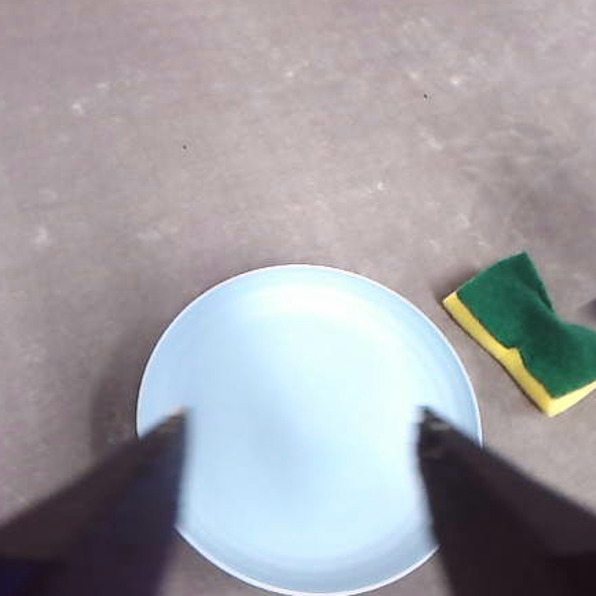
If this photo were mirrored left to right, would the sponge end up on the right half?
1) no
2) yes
1)
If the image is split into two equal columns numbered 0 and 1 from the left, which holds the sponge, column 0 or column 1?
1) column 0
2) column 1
2)
